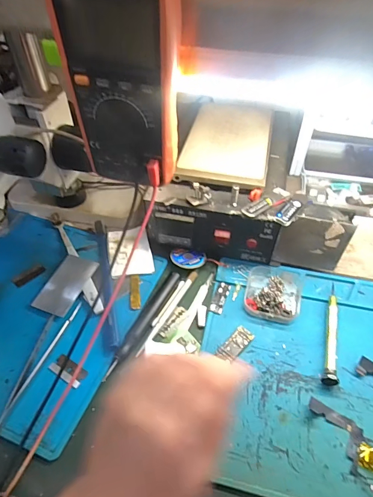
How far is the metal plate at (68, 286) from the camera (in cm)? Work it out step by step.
Edge pixels: (83, 258), (46, 313)
Actual span across the view ≈ 8.1 cm
Span in the image = sqrt((83 - 46)^2 + (313 - 258)^2) = 66 px
Focal length ≈ 340 px
Distance from the camera = focal length * actual span / span in the image = 340 * 8.1 / 66 = 41.7 cm
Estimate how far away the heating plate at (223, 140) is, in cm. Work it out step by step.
Edge pixels: (183, 144), (269, 155)
Actual span across the view ≈ 11.8 cm
Span in the image = sqrt((269 - 183)^2 + (155 - 144)^2) = 87 px
Distance from the camera = focal length * actual span / span in the image = 340 * 11.8 / 87 = 46.1 cm
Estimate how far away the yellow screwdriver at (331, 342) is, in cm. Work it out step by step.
Edge pixels: (332, 285), (332, 386)
Actual span across the view ≈ 11.0 cm
Span in the image = 386 - 285 = 101 px
Distance from the camera = focal length * actual span / span in the image = 340 * 11.0 / 101 = 37.0 cm
